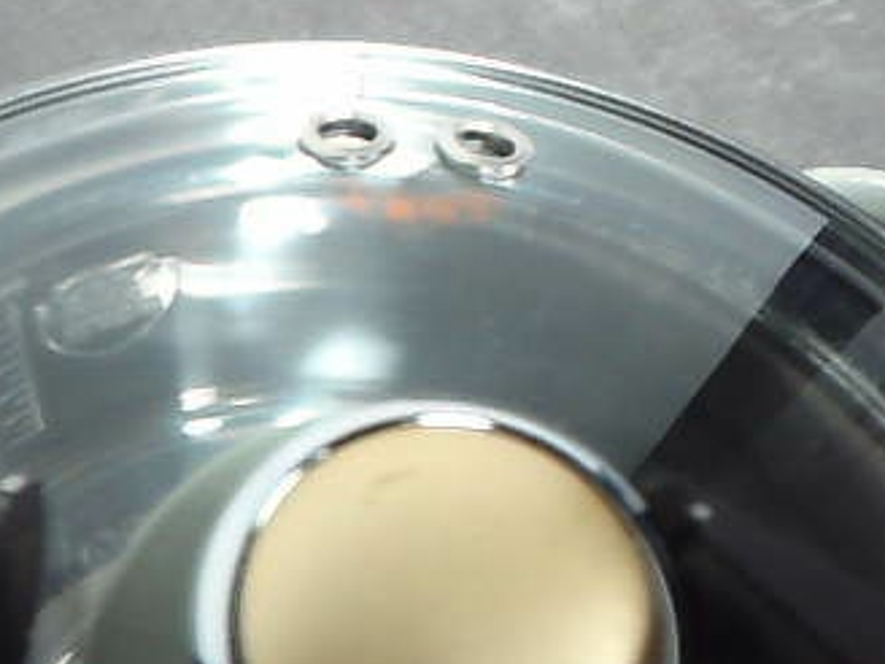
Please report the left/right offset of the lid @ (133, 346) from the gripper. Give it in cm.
Left 3.6 cm
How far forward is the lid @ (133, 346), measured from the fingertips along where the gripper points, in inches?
3.1 in
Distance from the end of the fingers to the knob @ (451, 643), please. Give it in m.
0.027 m
